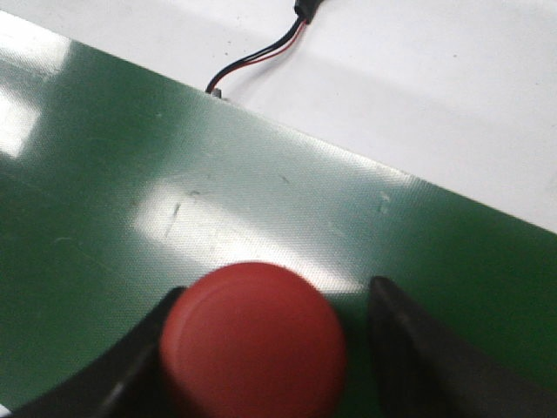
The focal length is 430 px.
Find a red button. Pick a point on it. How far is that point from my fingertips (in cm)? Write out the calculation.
Where the fingertips would meet: pixel (286, 316), depth ≈ 11.7 cm
Red button: pixel (252, 341), depth ≈ 9.3 cm
Ahead = object depth - fingertip depth = 9.3 - 11.7 = -2.4 cm
Right of the fingertips ≈ -0.8 cm
Down from the fingertips ≈ -0.1 cm
Total distance = √(ahead² + right² + down²) = √((-2.4)² + (-0.8)² + (-0.1)²) = 2.5 cm
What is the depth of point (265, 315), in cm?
9.6
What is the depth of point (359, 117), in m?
0.25
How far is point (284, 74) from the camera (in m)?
0.27
